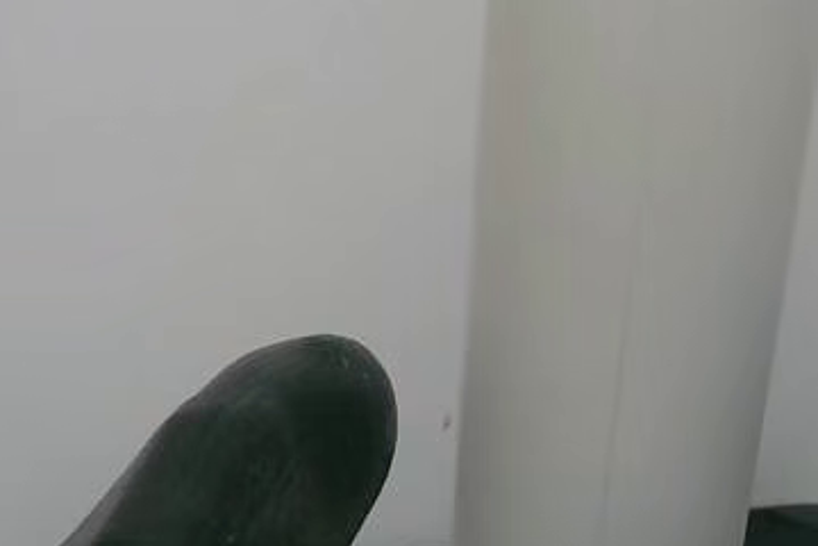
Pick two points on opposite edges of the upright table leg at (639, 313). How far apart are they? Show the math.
Actual size ≈ 3.2 cm
Edge pixels: (471, 300), (779, 324)
Size in pixels = sqrt((779 - 471)^2 + (324 - 300)^2) = 309 px
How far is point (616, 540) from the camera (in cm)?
9.0
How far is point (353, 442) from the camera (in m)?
0.09
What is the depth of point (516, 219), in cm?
8.8
